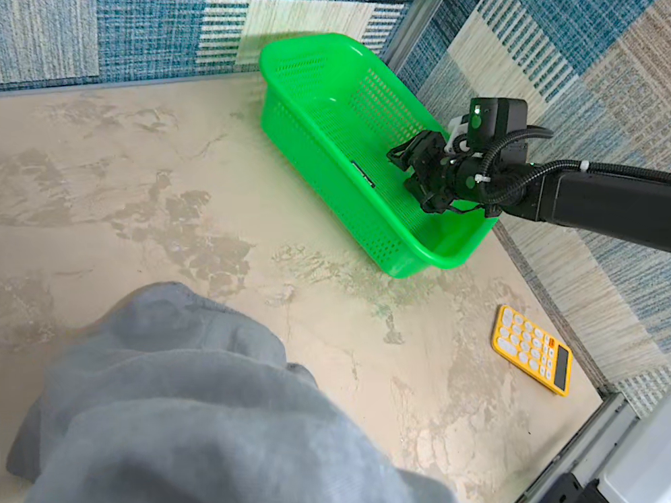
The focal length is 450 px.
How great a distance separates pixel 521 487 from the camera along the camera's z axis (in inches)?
23.47

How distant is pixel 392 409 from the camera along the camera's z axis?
57.2cm

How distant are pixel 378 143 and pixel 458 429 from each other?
1.507 feet

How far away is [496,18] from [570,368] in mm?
559

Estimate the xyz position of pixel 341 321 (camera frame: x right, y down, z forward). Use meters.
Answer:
(0.006, 0.087, 0.602)

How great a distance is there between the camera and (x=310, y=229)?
65.3 cm

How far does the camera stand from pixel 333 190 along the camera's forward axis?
2.135 ft

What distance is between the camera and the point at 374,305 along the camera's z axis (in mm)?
636

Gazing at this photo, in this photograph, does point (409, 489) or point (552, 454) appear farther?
point (552, 454)

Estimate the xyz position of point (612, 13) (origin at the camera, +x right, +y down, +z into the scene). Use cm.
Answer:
(38.8, -31.2, 63.4)

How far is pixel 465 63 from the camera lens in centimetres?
83.9

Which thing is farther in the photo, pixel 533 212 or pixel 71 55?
pixel 71 55

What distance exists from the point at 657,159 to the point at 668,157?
1.4cm

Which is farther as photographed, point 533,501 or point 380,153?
point 380,153

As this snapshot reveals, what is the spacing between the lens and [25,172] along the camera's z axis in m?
0.524

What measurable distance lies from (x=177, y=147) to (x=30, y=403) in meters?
0.339

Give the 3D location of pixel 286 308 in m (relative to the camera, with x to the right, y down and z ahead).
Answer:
(-0.063, 0.068, 0.579)

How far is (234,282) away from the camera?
0.565 m

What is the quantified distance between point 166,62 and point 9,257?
13.87 inches

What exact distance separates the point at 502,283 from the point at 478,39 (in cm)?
40.5

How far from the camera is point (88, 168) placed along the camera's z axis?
0.557 meters

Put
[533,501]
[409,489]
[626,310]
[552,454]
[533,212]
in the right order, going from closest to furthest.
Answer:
[409,489]
[533,212]
[533,501]
[552,454]
[626,310]

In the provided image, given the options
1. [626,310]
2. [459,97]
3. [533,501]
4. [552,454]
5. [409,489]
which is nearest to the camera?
[409,489]
